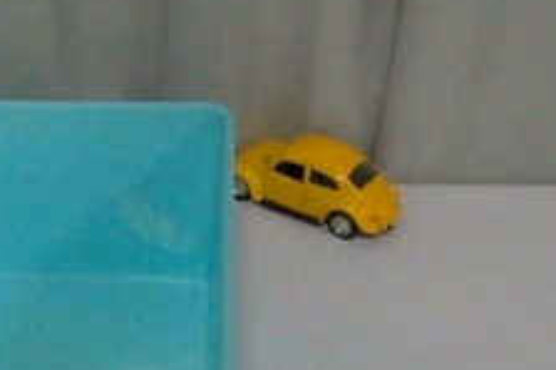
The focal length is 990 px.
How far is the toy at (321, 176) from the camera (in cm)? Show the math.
Actual size ~ 4.7 cm
Edge pixels: (306, 217), (335, 141)
Size in the image = sqrt((335 - 306)**2 + (217 - 141)**2) = 81 px
Depth = focal length * actual size / size in the image = 990 * 4.7 / 81 = 57.4 cm
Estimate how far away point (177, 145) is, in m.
0.487
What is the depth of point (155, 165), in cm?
49.2
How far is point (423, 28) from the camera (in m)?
0.543
